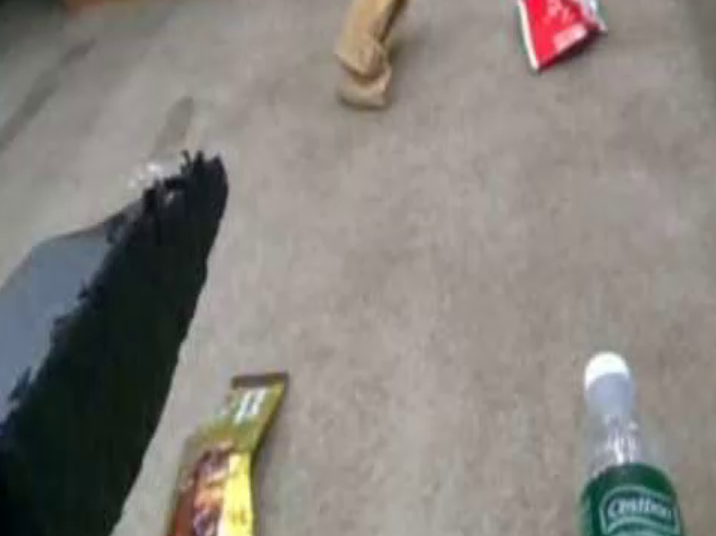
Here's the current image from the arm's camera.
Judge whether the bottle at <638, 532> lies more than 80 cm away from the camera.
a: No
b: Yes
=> a
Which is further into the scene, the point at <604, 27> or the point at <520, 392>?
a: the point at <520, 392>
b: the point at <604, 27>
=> b
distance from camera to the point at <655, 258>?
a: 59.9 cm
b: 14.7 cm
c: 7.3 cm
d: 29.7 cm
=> a
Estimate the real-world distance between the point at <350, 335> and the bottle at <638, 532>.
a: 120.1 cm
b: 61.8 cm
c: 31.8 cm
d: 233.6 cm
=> c
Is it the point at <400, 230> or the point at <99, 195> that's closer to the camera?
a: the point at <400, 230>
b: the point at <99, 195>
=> a
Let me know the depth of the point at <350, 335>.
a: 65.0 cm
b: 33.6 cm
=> a
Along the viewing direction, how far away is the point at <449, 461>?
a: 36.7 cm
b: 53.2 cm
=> b
